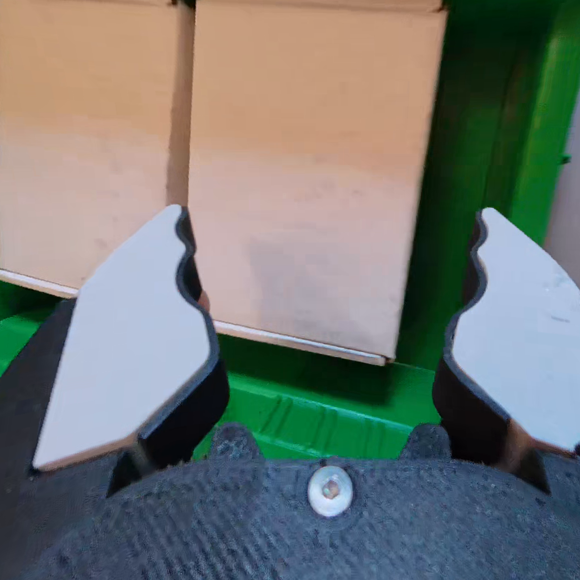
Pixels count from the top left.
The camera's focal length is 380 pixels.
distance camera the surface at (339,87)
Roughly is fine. About 14 cm.
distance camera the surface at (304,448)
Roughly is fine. About 18 cm.
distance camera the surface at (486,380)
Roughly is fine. About 7 cm.
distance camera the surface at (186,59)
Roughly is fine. About 17 cm.
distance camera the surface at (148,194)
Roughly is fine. About 19 cm.
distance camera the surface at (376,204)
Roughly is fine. About 16 cm.
